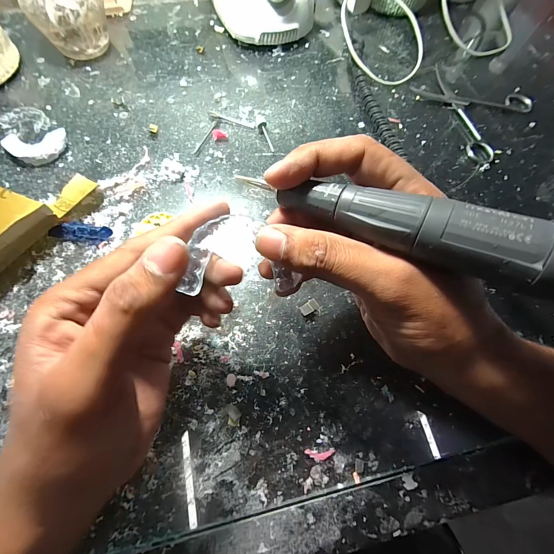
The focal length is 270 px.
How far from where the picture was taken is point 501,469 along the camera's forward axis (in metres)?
0.19

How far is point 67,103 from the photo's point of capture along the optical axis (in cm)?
29.0

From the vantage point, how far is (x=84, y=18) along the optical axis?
0.909 feet

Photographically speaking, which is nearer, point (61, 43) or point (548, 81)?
point (61, 43)

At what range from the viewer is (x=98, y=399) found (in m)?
0.10

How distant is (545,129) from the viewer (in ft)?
1.01

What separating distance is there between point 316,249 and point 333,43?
360mm

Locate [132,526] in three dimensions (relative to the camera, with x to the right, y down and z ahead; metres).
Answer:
(-0.091, 0.156, 0.172)

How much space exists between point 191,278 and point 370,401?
0.523ft

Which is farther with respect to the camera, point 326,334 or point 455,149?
point 455,149

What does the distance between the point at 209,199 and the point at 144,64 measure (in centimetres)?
20.2

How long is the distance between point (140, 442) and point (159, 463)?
55 millimetres

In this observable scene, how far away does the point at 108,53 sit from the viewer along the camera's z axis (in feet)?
1.05

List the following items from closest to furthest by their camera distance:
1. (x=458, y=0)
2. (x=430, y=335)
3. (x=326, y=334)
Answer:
(x=430, y=335) < (x=326, y=334) < (x=458, y=0)

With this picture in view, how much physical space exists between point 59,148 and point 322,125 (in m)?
0.26

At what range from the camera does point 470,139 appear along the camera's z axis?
0.966 ft

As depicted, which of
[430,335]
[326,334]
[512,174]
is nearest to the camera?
[430,335]

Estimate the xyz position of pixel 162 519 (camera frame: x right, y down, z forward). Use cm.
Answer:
(-7.3, 15.5, 17.5)

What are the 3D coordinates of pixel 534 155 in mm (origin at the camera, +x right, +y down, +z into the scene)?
(274, -129, 291)

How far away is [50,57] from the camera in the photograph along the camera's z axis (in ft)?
1.02

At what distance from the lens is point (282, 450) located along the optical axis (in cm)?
19.0

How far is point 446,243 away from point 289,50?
0.35 meters

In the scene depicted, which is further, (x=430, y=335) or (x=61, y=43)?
(x=61, y=43)
